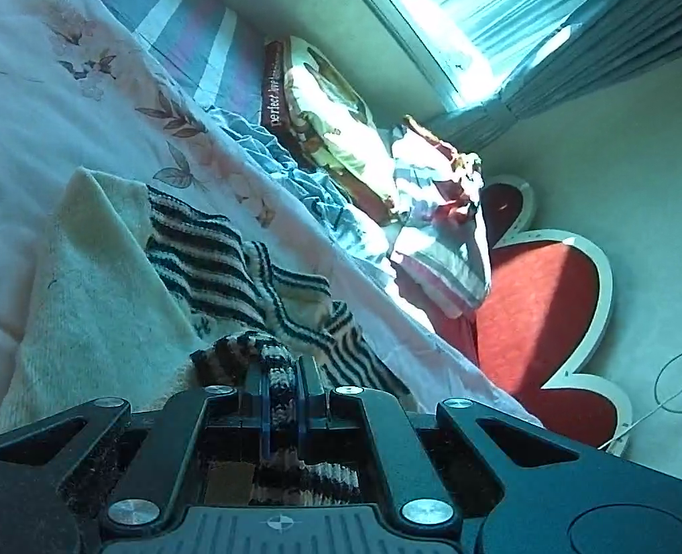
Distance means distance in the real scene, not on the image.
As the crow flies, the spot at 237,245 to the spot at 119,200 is 96 millimetres.
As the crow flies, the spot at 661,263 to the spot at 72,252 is 1908 millimetres.
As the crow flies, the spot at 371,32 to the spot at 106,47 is 1613 millimetres.
